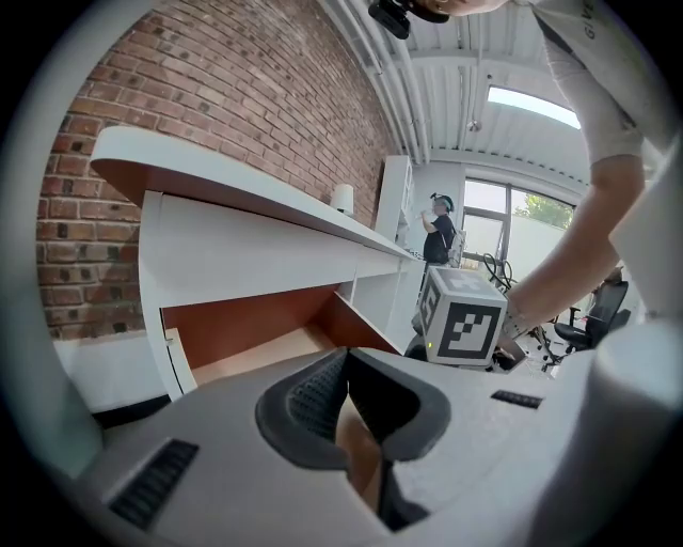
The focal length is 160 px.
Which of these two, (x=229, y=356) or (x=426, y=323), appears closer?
(x=426, y=323)

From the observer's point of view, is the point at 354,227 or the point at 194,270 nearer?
the point at 194,270

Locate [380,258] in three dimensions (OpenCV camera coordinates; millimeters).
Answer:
(109, -40, 470)

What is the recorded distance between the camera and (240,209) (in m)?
0.114

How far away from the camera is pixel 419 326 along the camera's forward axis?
0.179 meters

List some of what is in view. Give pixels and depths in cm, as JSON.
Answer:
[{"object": "person", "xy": [438, 230], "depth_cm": 153.0}]

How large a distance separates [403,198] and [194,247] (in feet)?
6.133

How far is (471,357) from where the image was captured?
11.4cm

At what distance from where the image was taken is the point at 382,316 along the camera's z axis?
0.821 m

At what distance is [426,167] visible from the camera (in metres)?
2.430

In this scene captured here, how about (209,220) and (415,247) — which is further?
(415,247)

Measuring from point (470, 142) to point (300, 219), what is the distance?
3415 mm

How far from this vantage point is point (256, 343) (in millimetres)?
229

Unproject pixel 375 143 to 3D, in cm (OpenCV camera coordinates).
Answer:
(32.7, -133.8, 141.5)

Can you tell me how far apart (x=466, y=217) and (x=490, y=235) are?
56.2 centimetres

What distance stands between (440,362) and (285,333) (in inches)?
10.28

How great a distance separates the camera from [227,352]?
0.183 m

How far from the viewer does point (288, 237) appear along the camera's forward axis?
0.165m
